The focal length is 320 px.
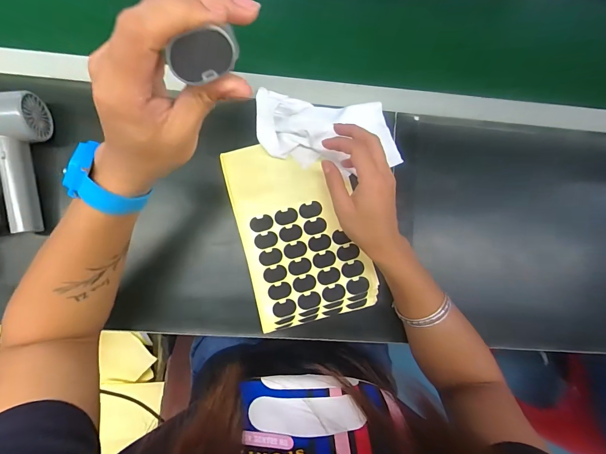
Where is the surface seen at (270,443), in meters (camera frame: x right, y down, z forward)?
(-0.026, 0.171, 0.251)

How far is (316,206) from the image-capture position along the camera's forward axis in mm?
407

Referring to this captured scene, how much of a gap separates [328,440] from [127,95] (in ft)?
0.913

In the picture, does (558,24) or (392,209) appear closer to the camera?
(392,209)

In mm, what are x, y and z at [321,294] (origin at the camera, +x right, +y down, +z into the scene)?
(23, 84, 398)

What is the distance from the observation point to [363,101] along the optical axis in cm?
41.7

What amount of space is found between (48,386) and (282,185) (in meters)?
0.292

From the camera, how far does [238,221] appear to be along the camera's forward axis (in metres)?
0.399

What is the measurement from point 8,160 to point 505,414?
59.2cm

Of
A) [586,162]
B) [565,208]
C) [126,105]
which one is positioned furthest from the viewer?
[565,208]

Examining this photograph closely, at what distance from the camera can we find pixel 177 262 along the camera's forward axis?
43.5 cm

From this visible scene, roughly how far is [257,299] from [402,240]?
0.188 m

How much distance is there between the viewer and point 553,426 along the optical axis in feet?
2.653

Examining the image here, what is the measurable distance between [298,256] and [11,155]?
34.3cm

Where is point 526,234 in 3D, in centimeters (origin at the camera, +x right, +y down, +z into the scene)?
(57.6, 1.9, 81.9)

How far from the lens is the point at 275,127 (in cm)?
39.8

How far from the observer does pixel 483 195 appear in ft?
3.683

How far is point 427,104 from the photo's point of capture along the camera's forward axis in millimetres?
431

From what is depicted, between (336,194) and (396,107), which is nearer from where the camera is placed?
(336,194)

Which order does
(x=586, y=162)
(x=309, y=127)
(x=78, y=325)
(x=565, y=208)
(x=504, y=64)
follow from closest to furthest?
(x=78, y=325) → (x=309, y=127) → (x=586, y=162) → (x=565, y=208) → (x=504, y=64)

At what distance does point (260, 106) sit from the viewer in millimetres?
391

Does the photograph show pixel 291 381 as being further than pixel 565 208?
No

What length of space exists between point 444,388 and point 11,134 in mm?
564
